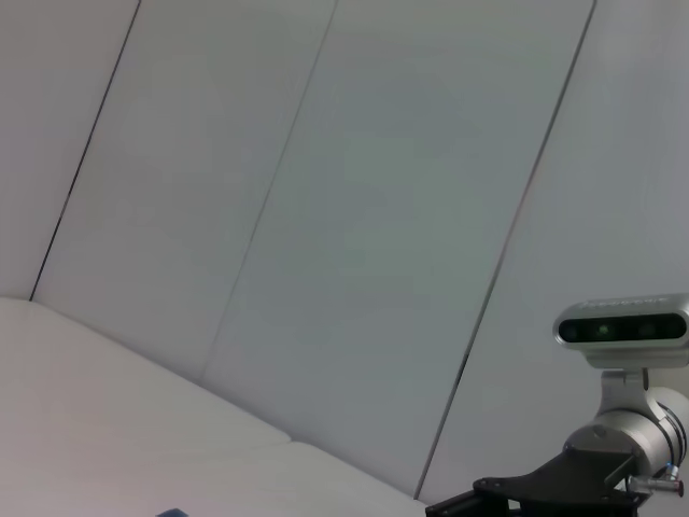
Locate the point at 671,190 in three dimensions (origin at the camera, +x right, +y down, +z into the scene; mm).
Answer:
(413, -91, 819)

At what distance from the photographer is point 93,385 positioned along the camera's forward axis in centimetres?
83.6

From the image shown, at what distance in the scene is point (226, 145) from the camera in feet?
3.554

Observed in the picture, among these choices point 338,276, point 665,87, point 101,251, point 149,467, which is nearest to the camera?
point 149,467

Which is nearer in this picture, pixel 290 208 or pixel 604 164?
pixel 604 164

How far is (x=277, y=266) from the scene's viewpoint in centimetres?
101.9

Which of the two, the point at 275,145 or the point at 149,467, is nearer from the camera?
the point at 149,467

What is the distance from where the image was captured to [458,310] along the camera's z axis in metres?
0.901

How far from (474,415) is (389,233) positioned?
28.0 centimetres

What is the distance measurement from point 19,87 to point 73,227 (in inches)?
10.13

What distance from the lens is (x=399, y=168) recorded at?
0.960m

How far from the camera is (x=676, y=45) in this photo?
83.5cm

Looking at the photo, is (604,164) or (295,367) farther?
(295,367)

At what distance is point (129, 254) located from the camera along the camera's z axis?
1130mm

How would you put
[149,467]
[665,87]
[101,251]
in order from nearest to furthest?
1. [149,467]
2. [665,87]
3. [101,251]

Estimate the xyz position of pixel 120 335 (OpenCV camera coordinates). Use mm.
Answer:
(-367, 122, 1115)

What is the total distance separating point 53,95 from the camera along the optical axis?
3.590ft

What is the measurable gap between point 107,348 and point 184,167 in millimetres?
322

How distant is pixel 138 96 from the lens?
1164 millimetres

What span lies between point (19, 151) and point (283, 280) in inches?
19.04

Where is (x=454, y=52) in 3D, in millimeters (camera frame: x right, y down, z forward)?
(169, -304, 948)

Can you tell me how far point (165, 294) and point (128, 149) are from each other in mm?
273

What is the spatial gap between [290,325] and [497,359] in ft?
1.024
